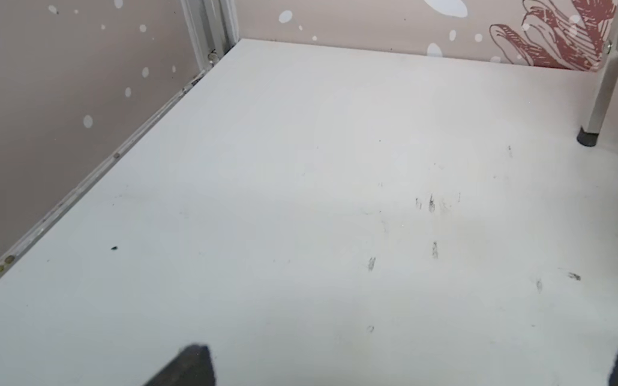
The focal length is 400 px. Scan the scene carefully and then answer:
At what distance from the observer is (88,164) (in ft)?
1.357

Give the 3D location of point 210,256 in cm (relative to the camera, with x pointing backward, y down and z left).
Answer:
(-27.2, 3.3, 5.4)

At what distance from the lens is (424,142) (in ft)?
1.056

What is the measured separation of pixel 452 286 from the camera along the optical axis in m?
0.230

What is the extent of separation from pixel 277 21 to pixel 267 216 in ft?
0.980

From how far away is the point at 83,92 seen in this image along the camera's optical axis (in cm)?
39.2

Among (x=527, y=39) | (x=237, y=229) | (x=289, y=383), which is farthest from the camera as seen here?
(x=527, y=39)

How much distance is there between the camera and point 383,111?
35.7 cm

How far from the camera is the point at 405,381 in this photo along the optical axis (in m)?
0.202

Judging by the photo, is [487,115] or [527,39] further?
[527,39]

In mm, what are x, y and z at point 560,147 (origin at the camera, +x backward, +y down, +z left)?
(-296, -33, -206)

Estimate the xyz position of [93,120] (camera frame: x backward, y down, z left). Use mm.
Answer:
(-409, -64, 182)

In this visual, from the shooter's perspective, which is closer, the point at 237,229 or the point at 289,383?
the point at 289,383

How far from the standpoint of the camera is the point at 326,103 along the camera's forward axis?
37.6 centimetres

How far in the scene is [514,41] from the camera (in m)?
0.419

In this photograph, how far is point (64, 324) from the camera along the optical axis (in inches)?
10.02

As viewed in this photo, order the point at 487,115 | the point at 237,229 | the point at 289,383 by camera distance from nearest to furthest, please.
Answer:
the point at 289,383 → the point at 237,229 → the point at 487,115

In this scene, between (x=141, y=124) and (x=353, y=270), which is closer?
(x=353, y=270)

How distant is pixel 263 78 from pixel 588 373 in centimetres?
35.2

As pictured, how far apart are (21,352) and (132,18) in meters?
0.290

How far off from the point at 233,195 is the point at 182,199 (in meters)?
0.033

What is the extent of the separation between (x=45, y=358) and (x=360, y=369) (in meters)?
0.150

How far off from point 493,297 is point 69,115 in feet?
1.171
